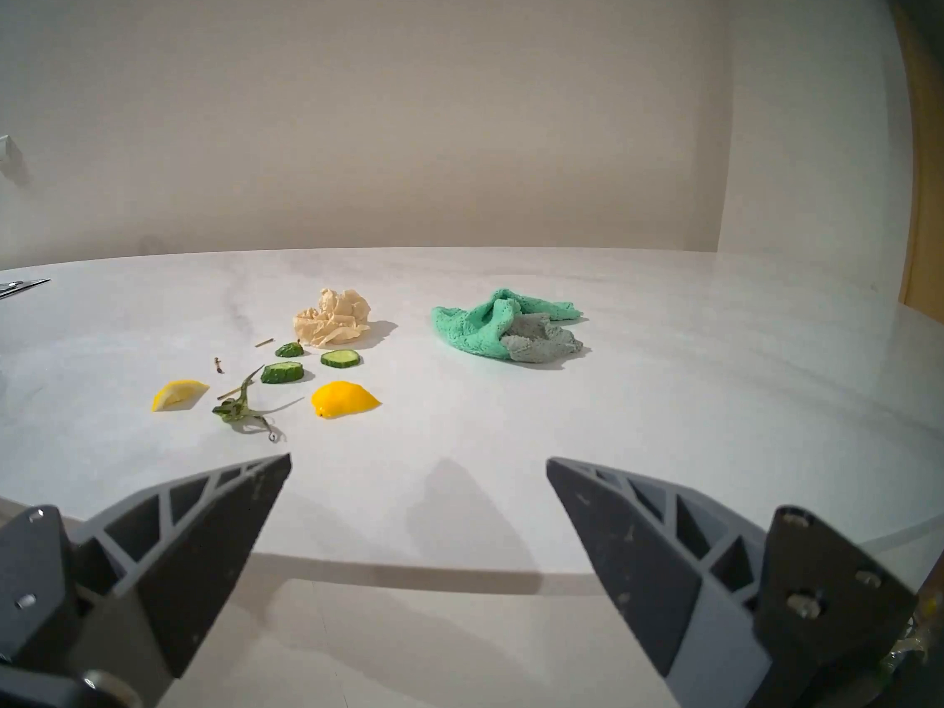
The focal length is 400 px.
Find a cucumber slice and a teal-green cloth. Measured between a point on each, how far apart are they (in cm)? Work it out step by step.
Cucumber slice: at (280, 372), depth ~ 26.7 cm
Teal-green cloth: at (468, 338), depth ~ 31.5 cm
Gap across the image ~ 13.3 cm
Depth gap = 31.5 - 26.7 = 4.8 cm
Straight-line distance = sqrt(gap across the image**2 + depth gap**2) = sqrt(13.3**2 + 4.8**2) = 14.1 cm
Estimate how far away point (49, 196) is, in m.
1.035
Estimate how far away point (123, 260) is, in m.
0.899
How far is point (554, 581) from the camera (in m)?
0.127
